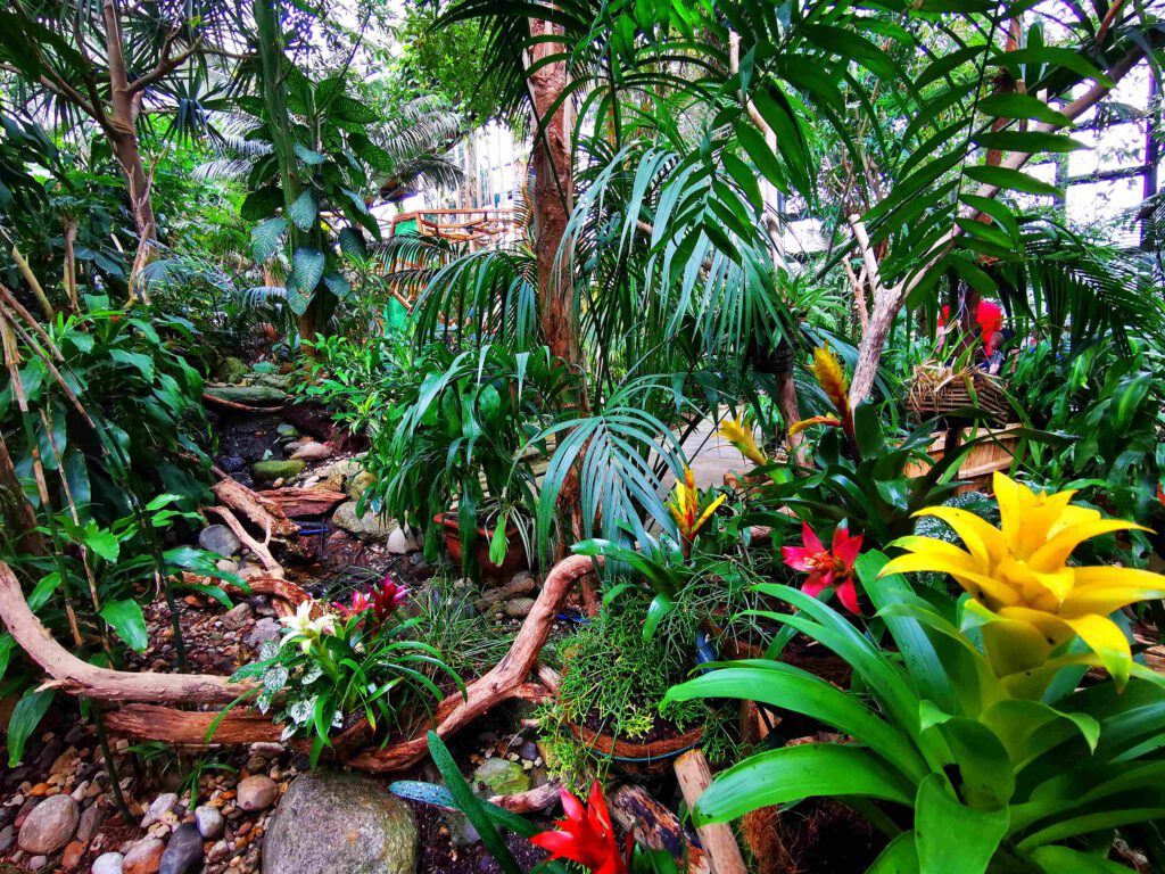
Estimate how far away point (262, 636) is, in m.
1.717
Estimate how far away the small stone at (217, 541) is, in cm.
216.8
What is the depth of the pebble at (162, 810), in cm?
123.3
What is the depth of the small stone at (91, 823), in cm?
119.9
